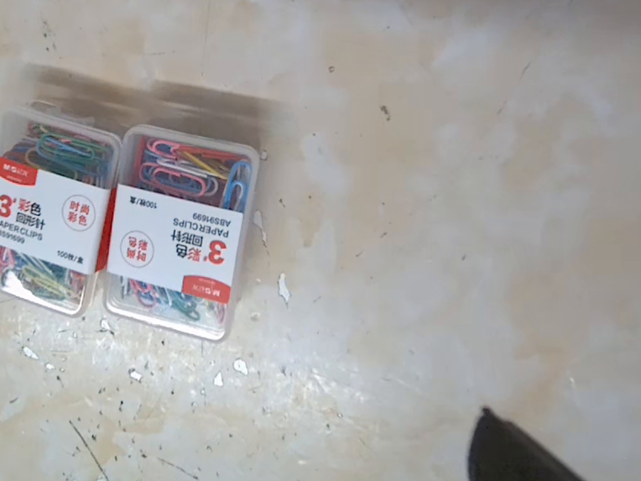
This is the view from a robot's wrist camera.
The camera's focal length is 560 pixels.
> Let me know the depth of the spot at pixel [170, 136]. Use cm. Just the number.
20.1
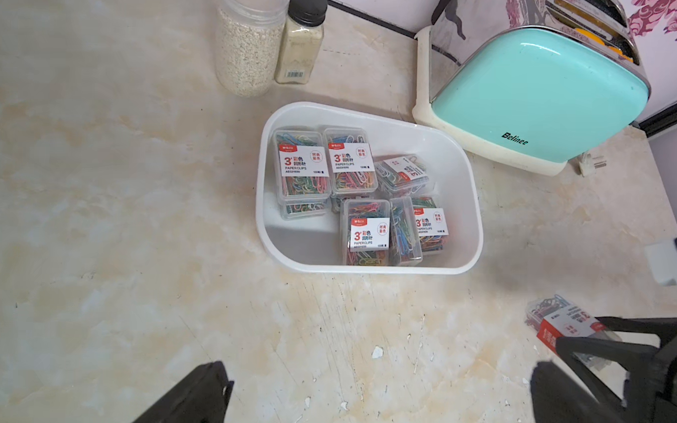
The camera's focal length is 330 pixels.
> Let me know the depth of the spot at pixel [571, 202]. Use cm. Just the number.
51.9
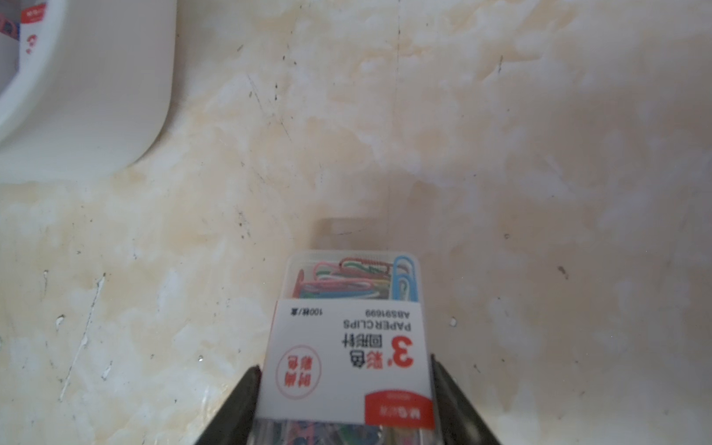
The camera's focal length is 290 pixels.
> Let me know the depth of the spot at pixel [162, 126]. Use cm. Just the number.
14.2
